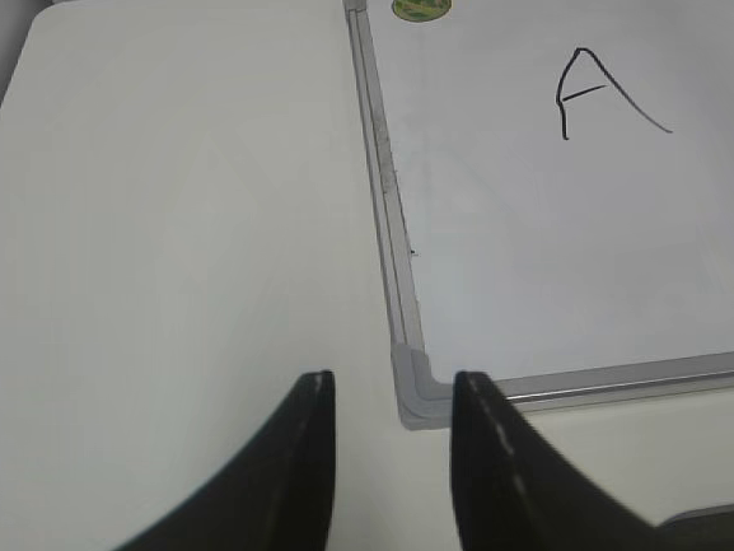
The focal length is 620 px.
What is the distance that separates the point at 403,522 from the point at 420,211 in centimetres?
20.7

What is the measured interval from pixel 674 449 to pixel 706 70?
0.32 meters

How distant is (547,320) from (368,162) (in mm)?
182

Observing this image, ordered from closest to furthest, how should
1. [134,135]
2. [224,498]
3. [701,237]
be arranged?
[224,498]
[701,237]
[134,135]

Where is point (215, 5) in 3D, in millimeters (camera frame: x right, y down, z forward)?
(-151, -268, 618)

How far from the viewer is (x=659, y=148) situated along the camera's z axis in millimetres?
455

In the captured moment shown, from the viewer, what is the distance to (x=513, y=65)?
0.52 metres

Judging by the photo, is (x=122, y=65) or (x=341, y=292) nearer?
(x=341, y=292)

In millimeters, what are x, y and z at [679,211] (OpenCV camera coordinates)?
(210, -43, 420)

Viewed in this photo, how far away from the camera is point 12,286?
0.43 m

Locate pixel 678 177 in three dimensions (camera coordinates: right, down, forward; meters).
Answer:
(0.218, -0.069, 0.437)

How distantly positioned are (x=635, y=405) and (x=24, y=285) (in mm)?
397

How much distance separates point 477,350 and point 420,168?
15.6 cm

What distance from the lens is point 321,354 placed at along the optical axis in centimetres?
38.4

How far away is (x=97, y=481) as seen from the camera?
35.1 cm

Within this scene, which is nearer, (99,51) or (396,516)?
(396,516)

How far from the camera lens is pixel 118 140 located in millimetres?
513

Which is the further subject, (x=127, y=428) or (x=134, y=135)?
(x=134, y=135)

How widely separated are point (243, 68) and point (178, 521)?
0.54 meters

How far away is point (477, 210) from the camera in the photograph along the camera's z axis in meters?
0.44

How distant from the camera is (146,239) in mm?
449

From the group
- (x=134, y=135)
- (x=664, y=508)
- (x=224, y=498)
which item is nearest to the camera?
(x=224, y=498)

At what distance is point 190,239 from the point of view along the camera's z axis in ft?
1.46
